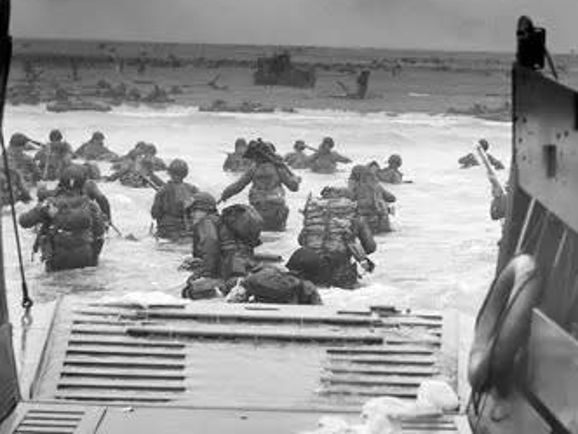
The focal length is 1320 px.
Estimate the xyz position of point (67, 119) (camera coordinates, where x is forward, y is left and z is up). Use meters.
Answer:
(31.65, 5.20, 2.29)

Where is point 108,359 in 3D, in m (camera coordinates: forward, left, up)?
(6.71, 0.90, -0.72)

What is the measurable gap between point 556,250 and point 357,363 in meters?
1.63

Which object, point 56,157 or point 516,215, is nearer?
point 516,215

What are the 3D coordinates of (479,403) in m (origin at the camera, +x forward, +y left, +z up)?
(5.58, -0.82, -0.80)

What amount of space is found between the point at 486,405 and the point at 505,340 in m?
0.59

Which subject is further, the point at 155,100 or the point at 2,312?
the point at 155,100

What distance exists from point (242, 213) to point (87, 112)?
2348 centimetres

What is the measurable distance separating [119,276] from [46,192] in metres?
2.82

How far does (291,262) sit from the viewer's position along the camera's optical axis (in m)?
10.6

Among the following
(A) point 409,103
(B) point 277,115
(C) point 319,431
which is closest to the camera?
(C) point 319,431

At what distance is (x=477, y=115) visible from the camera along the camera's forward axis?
3616cm

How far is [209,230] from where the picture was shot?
10.8m

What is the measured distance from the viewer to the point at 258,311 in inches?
288

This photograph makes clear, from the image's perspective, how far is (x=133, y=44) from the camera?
80815 millimetres

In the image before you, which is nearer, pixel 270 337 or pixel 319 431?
pixel 319 431

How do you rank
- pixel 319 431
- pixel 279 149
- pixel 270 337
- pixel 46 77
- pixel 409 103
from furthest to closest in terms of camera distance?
pixel 46 77
pixel 409 103
pixel 279 149
pixel 270 337
pixel 319 431

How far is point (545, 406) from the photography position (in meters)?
4.70

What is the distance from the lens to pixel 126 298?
741 cm

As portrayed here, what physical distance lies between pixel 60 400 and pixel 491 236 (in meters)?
8.40

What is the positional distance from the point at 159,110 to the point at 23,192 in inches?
777

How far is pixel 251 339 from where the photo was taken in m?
6.95

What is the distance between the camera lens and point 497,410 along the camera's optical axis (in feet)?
17.5
